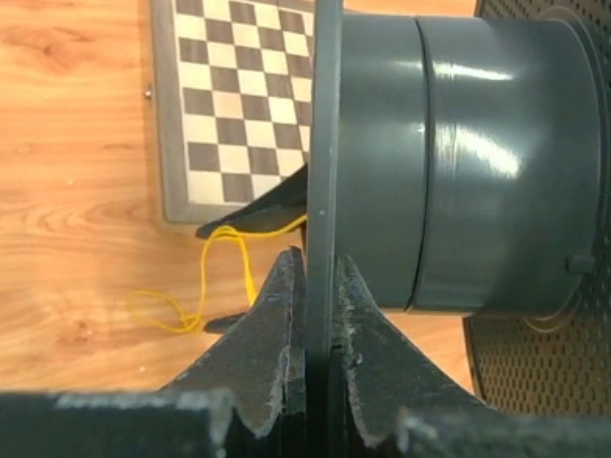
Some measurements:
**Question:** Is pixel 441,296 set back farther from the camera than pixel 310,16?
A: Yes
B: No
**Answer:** B: No

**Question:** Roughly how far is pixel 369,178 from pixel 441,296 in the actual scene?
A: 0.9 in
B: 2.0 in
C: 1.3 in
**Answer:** C: 1.3 in

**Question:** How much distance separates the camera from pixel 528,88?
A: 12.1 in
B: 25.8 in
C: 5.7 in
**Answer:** C: 5.7 in

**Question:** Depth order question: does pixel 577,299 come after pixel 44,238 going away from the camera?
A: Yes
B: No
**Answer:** B: No

